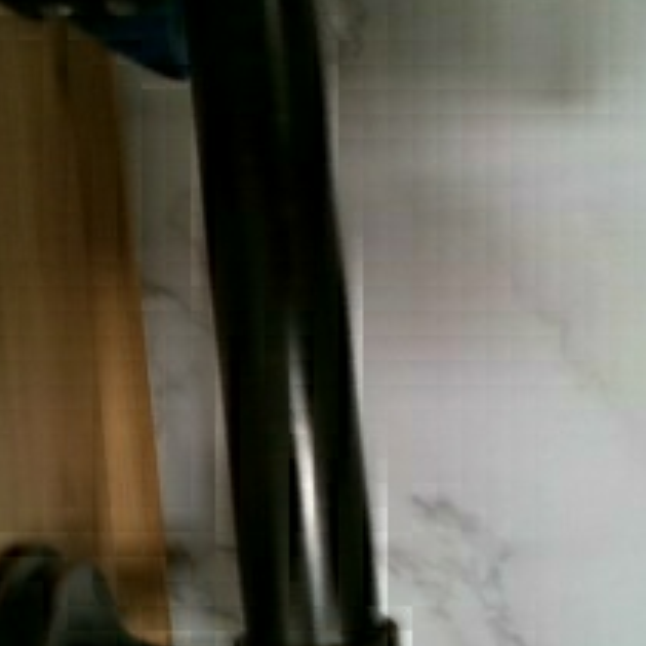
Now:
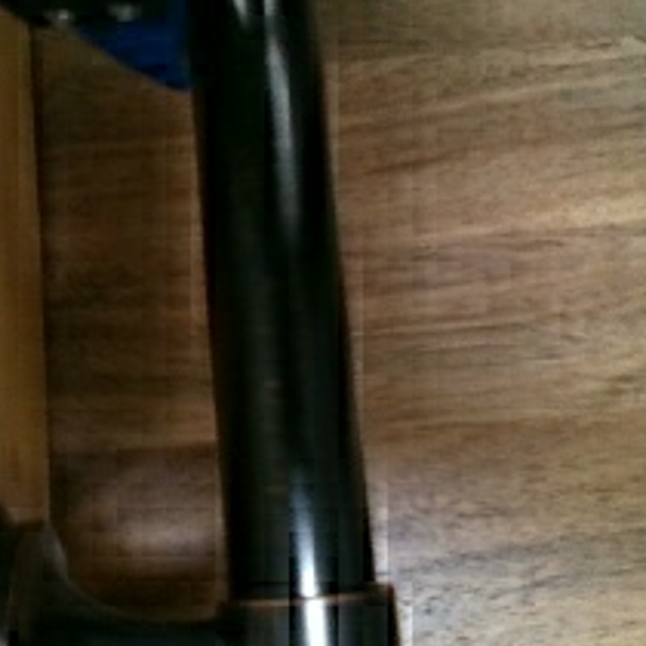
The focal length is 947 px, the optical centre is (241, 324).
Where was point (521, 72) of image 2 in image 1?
out of view
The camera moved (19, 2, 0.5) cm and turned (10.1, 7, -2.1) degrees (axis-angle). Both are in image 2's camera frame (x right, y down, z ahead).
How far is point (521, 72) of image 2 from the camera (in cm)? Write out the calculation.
In image 1: out of view, so can't triangulate
Depth by eye ~ 22.0 cm
